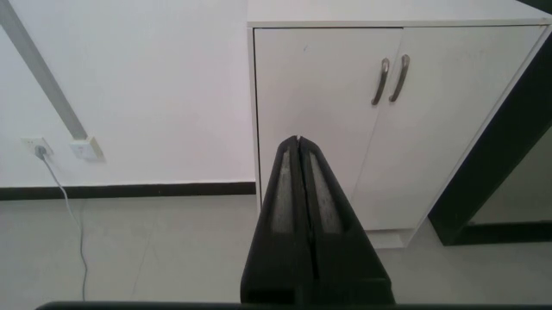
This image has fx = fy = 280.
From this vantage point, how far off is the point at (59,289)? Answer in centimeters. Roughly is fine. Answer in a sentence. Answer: The depth of the point at (59,289) is 85 cm.
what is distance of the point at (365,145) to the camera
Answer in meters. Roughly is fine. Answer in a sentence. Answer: The point at (365,145) is at a depth of 0.58 m.
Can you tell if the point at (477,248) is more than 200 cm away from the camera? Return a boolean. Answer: false
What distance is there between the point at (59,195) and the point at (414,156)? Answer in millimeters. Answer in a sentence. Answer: Between the point at (59,195) and the point at (414,156), the distance is 1192 mm.
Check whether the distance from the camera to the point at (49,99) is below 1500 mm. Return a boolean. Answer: true
